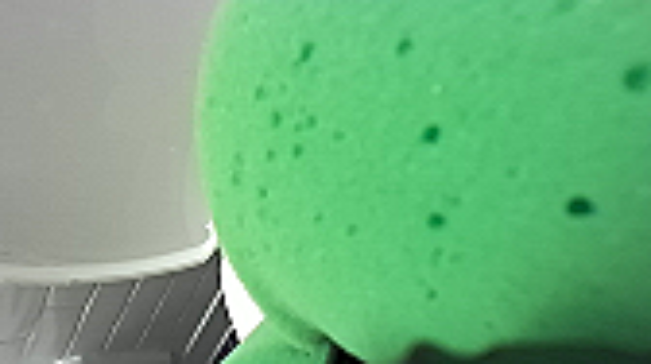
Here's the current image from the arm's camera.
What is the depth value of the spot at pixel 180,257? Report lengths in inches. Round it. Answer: I'd say 15 inches.
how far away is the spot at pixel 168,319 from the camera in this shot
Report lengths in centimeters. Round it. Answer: Maybe 86 centimeters.
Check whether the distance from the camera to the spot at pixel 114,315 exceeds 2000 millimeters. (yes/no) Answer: No.
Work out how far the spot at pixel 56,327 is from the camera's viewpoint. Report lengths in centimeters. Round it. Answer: 69 centimeters, roughly.
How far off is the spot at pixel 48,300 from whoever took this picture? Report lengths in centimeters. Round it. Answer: I'd say 65 centimeters.
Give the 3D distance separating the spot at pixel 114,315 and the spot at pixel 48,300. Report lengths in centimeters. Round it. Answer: Around 14 centimeters, point to point.
